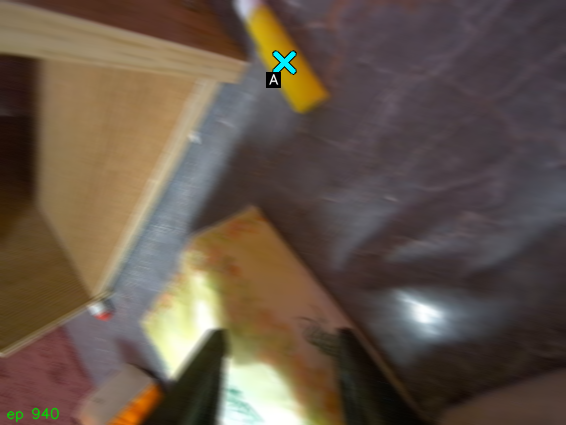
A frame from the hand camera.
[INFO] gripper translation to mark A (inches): right: 0.1, up: 3.7, forward: 1.6
